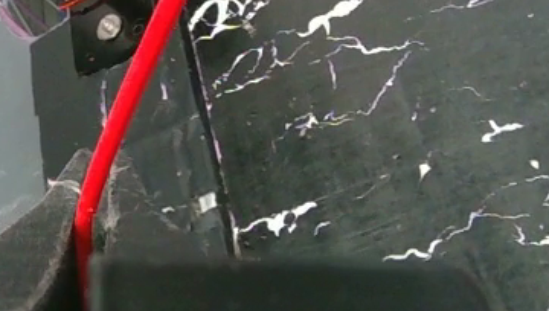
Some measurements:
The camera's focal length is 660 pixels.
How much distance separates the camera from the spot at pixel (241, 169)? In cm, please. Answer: That's 36 cm.
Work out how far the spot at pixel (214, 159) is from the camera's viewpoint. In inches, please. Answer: It's about 15 in away.
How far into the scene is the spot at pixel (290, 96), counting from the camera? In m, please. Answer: Somewhere near 0.36 m.
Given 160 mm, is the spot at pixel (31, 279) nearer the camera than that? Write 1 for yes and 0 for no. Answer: 1
